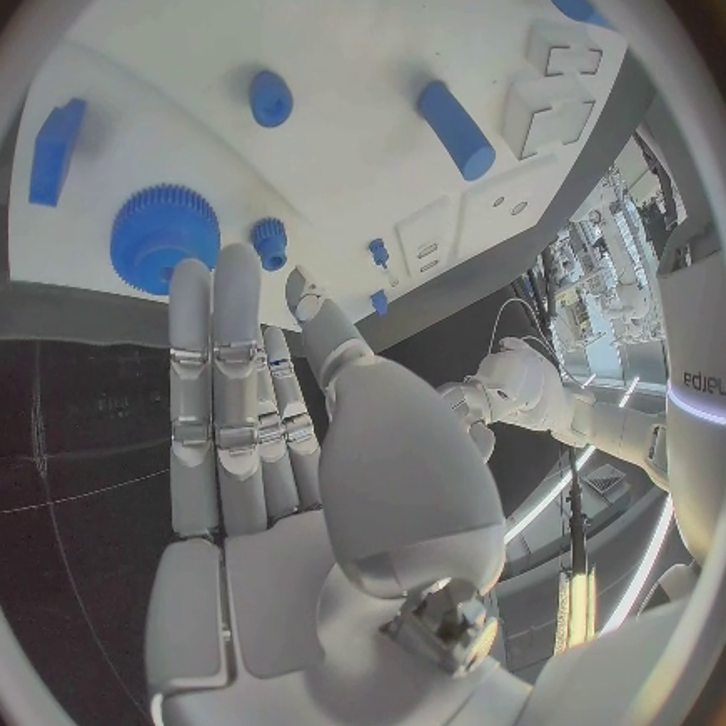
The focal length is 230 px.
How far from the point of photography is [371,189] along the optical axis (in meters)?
0.127

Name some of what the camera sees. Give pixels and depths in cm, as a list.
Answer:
- blue gear [166,237]: 7.2 cm

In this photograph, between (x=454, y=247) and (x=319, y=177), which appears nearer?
(x=319, y=177)

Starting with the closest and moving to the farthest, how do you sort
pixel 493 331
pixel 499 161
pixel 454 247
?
pixel 499 161
pixel 454 247
pixel 493 331

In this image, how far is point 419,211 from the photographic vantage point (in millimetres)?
171

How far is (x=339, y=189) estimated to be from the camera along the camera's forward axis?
11.4 centimetres

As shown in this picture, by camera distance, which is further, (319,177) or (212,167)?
(319,177)

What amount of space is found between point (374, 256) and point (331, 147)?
0.362 feet

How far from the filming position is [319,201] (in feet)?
0.376

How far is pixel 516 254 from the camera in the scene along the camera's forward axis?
378mm

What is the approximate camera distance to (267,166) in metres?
0.078

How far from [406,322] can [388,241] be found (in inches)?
13.34

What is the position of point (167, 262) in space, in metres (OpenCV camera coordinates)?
(-0.096, -0.042, 0.081)

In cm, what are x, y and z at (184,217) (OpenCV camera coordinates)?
(-8.2, -5.6, 7.6)

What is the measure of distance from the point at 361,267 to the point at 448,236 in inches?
3.84

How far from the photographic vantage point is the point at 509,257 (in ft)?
1.237

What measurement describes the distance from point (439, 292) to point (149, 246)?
0.433 m

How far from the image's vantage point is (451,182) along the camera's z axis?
0.151 meters
